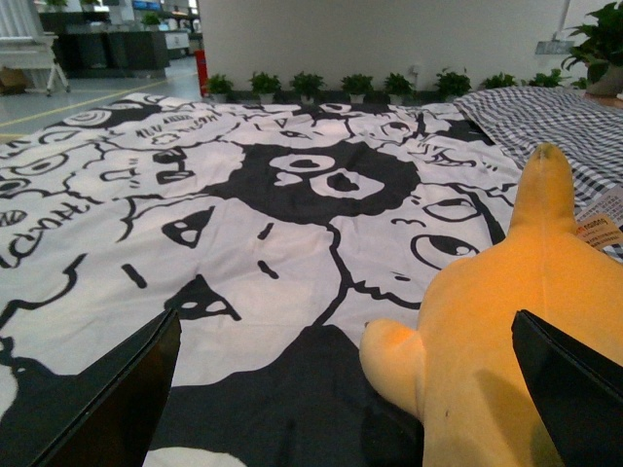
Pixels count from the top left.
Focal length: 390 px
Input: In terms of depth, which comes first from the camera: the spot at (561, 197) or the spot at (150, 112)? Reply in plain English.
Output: Out of the spot at (561, 197) and the spot at (150, 112), closest to the camera is the spot at (561, 197).
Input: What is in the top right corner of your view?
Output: It is a leafy green potted plant.
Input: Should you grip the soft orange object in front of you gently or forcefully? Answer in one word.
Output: Gently
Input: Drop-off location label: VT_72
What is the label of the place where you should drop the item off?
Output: It is VT_72.
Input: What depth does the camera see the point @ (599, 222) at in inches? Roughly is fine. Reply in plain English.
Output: The depth at the point @ (599, 222) is 9 in.
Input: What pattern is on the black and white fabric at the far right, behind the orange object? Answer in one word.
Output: Checked
